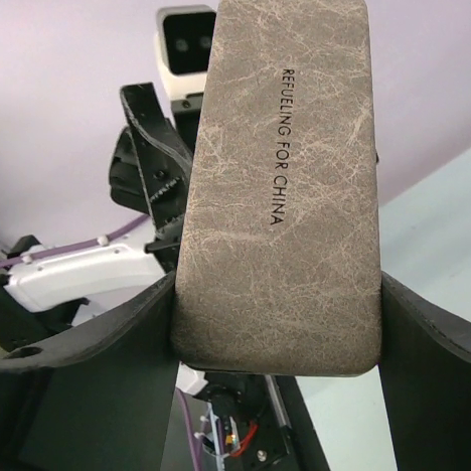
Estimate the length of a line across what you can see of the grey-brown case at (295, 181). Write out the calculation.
True span ≈ 6.2 cm
Edges: (191, 180), (375, 182)
Apparent span = √((375 - 191)² + (182 - 180)²) = 184 px
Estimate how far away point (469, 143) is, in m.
0.883
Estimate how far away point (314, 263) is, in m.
0.123
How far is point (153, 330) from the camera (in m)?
0.103
